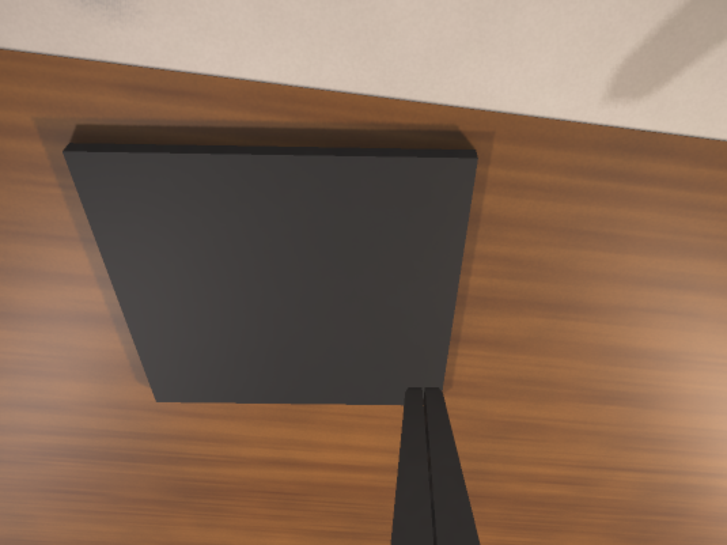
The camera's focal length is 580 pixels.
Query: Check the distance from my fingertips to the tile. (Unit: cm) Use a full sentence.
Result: Distance from the claw tips to the tile is estimated at 5.2 centimetres.
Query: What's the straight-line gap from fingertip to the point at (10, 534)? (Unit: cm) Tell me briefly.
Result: Distance from the fingertips to the point at (10, 534): 24.2 centimetres.
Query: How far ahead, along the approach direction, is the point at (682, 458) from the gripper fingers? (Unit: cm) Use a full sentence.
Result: The point at (682, 458) lies ahead of the gripper tips, along the gripper axis, by 3.6 centimetres.
